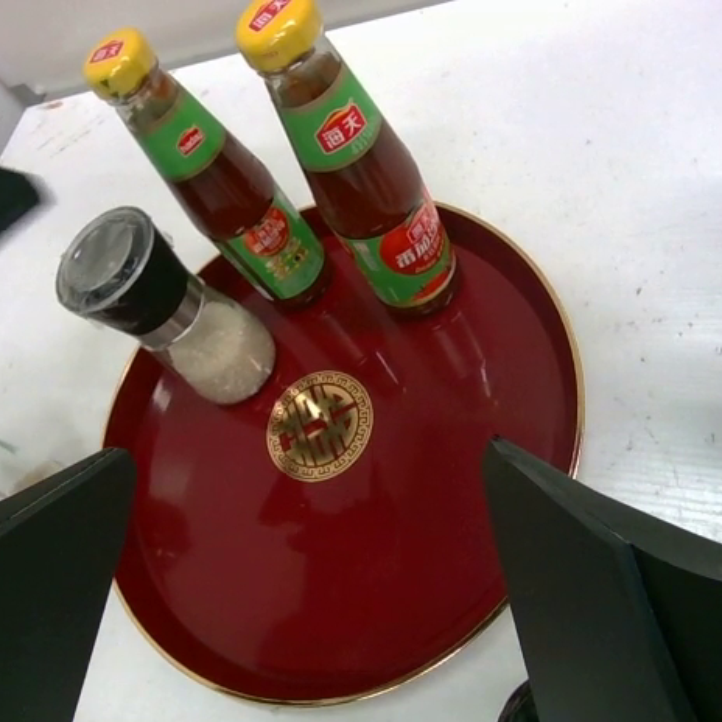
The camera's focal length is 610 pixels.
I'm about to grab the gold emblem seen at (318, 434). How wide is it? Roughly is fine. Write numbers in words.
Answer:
seven centimetres
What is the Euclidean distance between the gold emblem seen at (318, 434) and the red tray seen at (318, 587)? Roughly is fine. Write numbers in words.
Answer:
nine centimetres
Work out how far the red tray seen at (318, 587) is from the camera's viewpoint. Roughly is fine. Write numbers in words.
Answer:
thirty-three centimetres
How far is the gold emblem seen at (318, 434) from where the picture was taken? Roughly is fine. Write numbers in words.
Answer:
thirty-seven centimetres
